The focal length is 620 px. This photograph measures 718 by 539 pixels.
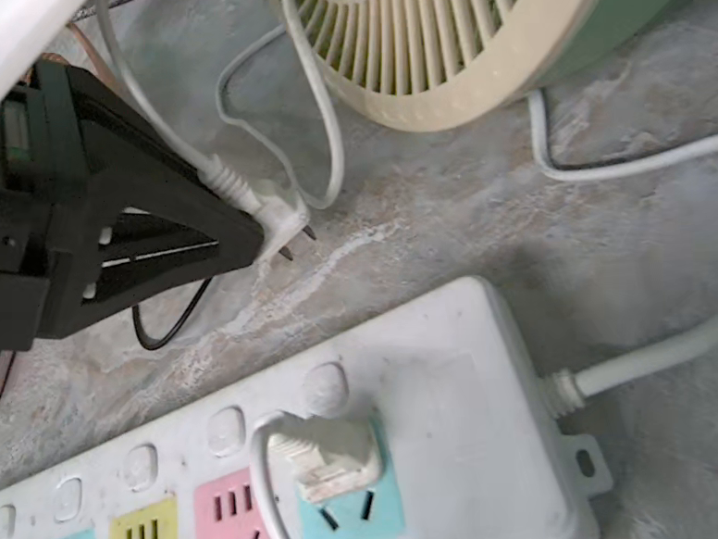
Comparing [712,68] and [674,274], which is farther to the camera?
[712,68]

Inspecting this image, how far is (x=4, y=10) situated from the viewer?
13.4 centimetres

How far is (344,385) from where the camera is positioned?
0.696 feet

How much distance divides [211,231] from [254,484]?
0.086 m

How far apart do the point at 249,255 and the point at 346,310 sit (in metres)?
0.048

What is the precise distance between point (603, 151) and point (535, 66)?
71 millimetres

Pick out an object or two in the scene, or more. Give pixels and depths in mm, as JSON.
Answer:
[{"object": "white plug", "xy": [282, 219], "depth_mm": 244}, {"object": "power strip", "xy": [466, 381], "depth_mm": 195}]

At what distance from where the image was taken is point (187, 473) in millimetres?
228

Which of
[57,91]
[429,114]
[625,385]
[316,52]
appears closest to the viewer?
[57,91]

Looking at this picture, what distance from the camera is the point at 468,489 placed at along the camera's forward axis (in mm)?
181

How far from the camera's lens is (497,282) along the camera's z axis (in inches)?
9.42

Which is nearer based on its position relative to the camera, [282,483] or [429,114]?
[282,483]

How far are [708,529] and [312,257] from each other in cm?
16.4

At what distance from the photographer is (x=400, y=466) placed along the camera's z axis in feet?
0.631

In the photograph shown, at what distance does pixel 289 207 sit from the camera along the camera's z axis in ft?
0.804

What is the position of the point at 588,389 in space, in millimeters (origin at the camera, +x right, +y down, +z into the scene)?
(65, 33, 202)

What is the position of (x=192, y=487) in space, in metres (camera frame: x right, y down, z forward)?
(-0.063, 0.076, 0.224)

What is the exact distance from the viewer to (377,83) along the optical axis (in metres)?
0.244
